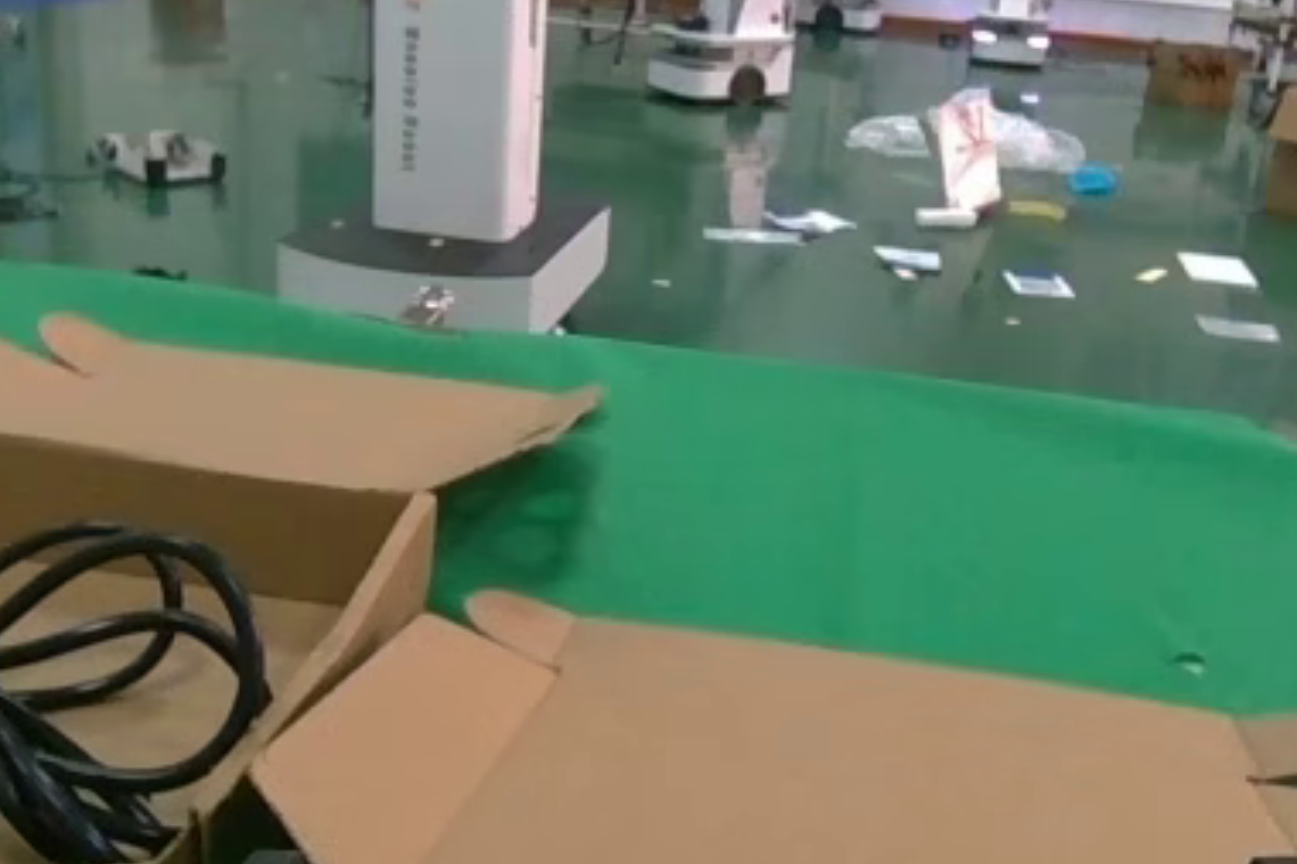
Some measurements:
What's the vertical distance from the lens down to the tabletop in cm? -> around 28.4 centimetres
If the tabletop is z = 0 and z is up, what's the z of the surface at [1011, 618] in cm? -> around 0.0 centimetres
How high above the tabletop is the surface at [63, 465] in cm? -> around 4.2 centimetres
